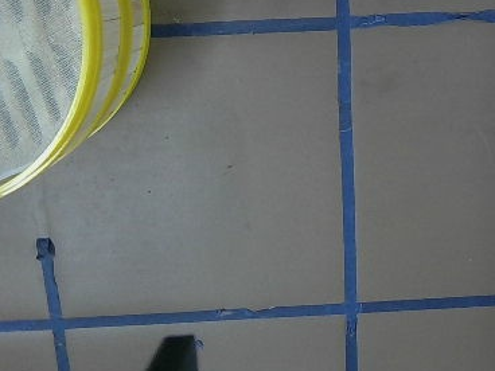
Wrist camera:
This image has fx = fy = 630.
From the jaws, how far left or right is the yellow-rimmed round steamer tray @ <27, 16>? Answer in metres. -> It's 0.201 metres left.
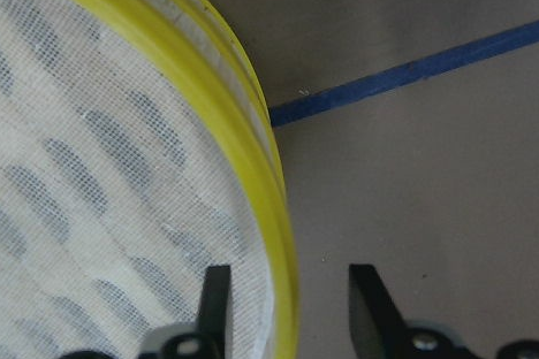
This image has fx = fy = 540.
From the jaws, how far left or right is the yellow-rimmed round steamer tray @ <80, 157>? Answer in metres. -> It's 0.065 metres left.
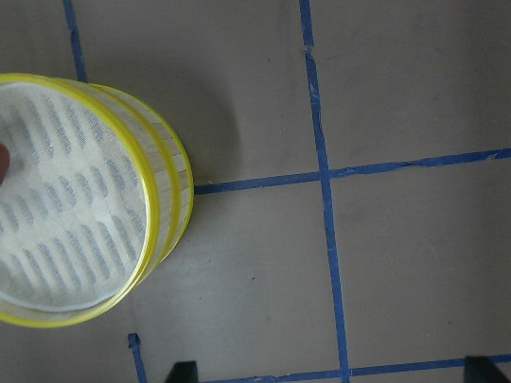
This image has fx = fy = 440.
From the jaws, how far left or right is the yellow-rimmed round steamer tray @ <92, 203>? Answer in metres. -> It's 0.200 metres left.
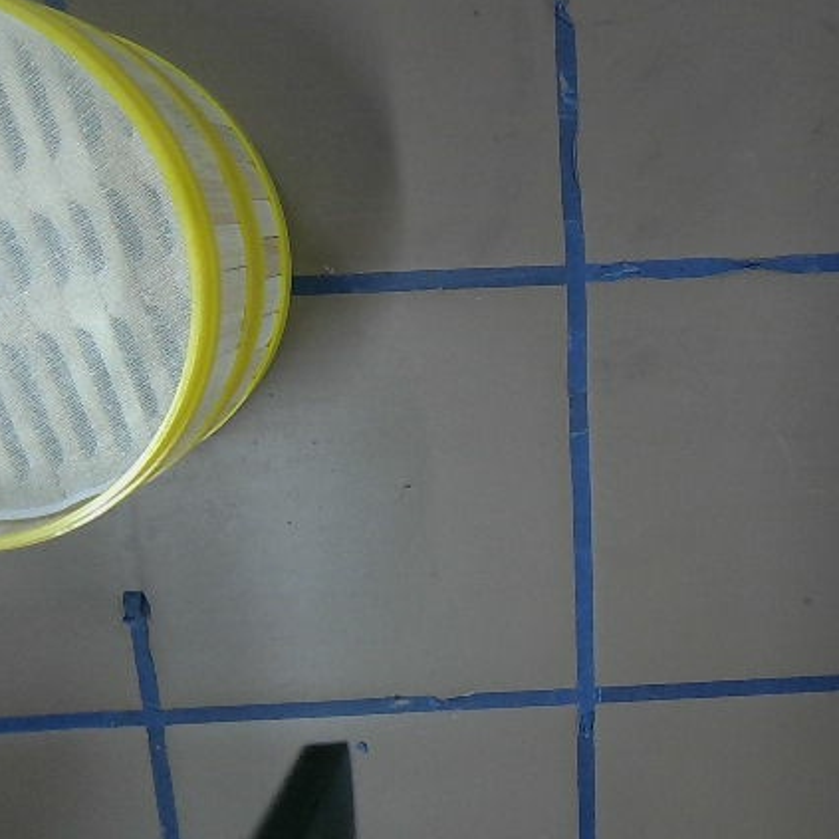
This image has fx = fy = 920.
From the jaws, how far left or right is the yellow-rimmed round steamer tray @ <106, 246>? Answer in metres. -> It's 0.198 metres left.
